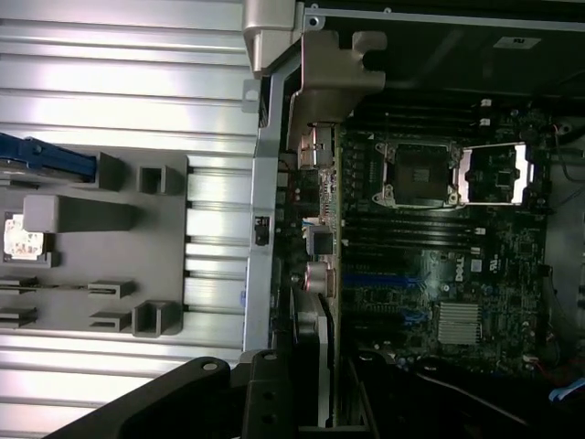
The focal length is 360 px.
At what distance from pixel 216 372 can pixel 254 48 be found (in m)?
0.23

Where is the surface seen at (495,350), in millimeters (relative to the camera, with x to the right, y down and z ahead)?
(225, 140, 393)

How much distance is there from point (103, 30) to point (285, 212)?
0.30 meters

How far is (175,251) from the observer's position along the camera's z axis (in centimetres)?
41.2

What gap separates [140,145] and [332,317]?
0.36 metres

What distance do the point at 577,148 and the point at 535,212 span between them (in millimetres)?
95

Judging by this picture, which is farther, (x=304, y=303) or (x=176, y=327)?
(x=176, y=327)

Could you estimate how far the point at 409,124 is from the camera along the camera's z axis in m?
0.39

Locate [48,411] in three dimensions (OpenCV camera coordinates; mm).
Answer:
(-284, 219, 417)

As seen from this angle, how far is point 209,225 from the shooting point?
16.37 inches

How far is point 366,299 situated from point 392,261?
5.0cm

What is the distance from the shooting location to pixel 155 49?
1.356ft

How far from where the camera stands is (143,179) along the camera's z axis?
0.38m

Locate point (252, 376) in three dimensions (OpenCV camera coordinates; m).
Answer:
(-0.010, 0.041, 0.096)

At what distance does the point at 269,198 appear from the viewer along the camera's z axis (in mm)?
244

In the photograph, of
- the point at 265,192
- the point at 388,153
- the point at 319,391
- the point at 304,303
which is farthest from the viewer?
the point at 388,153

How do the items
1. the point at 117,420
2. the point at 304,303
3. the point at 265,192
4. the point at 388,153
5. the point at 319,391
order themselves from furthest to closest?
the point at 388,153, the point at 265,192, the point at 304,303, the point at 319,391, the point at 117,420

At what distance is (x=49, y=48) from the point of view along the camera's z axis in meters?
0.41

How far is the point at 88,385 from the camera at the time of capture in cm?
41.7

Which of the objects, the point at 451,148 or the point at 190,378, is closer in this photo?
the point at 190,378

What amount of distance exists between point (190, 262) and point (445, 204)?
11.55 inches

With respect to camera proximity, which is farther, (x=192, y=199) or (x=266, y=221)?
(x=192, y=199)

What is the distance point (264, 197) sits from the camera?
24.4 centimetres
